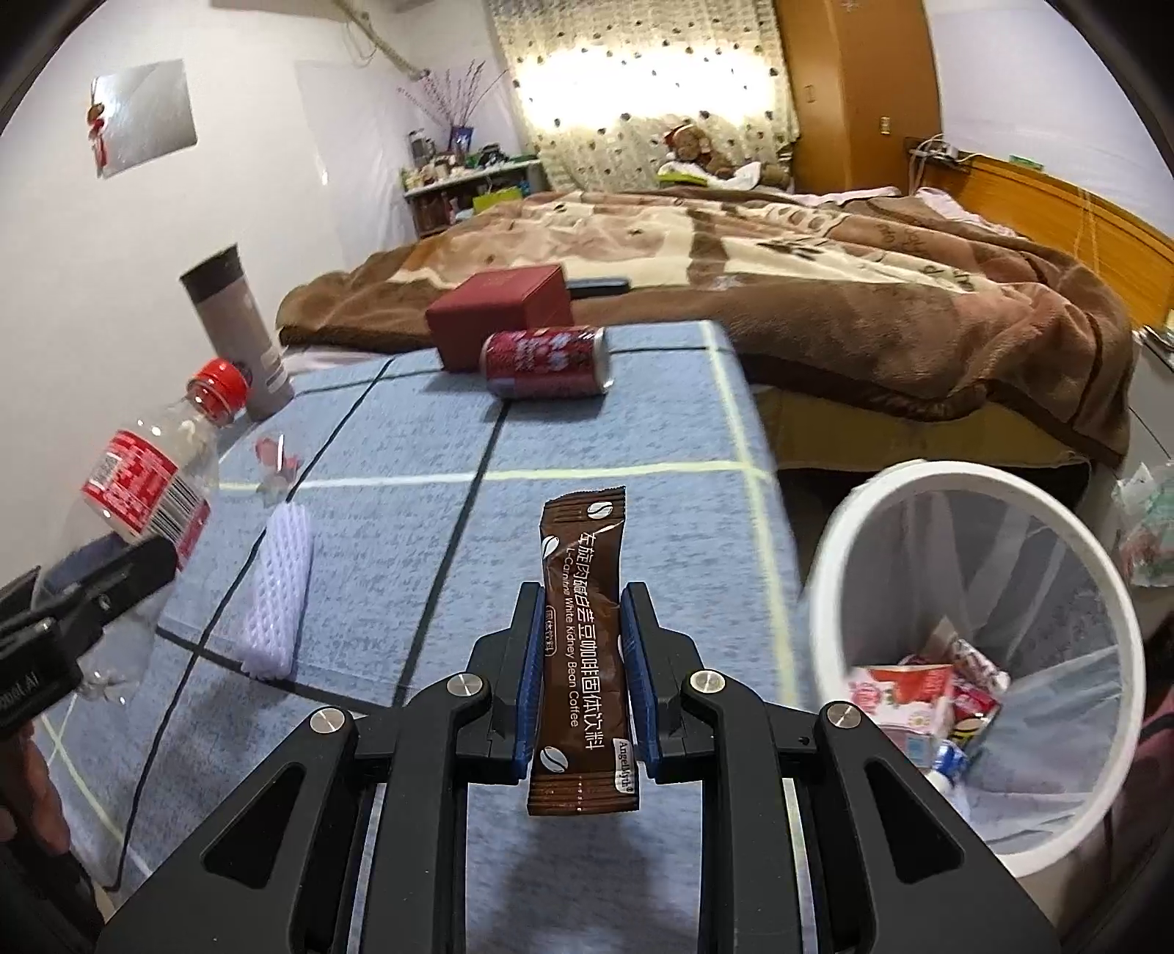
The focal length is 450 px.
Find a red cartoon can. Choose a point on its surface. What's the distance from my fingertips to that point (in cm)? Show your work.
Where the fingertips would meet: at (581, 612), depth ≈ 12.9 cm
Red cartoon can: at (540, 362), depth ≈ 29.6 cm
Forward = object depth - fingertip depth = 29.6 - 12.9 = 16.7 cm
Right of the fingertips ≈ -2.6 cm
Down from the fingertips ≈ -12.0 cm
Distance = √(forward² + right² + down²) = √(16.7² + (-2.6)² + (-12.0)²) = 20.7 cm
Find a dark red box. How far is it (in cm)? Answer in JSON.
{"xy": [507, 299], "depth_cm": 32.7}
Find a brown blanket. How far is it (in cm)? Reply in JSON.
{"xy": [886, 306], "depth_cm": 48.4}
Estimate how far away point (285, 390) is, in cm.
42.6
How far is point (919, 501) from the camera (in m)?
0.21
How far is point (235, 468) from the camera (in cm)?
34.5
